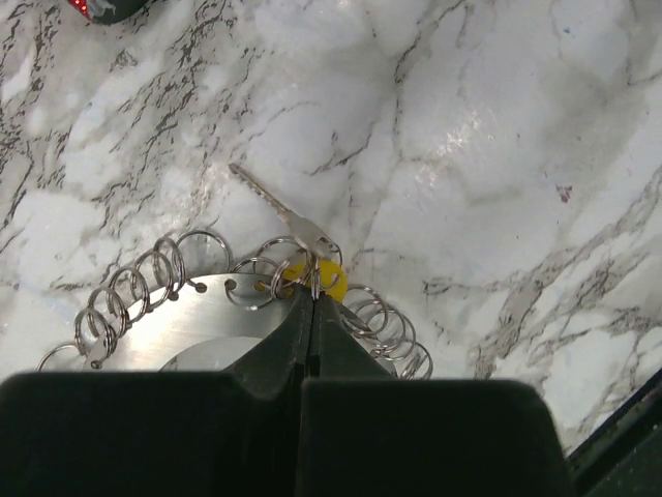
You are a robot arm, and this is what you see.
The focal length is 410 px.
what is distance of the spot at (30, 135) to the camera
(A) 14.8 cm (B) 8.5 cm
A

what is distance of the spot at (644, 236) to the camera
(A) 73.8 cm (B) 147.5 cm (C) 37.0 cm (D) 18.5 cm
D

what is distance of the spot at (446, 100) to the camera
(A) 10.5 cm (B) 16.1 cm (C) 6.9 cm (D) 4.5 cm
B

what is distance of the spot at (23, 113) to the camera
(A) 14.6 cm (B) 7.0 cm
A

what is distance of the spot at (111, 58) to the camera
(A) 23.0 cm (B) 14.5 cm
B

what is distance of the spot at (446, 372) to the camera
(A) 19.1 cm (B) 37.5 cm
A

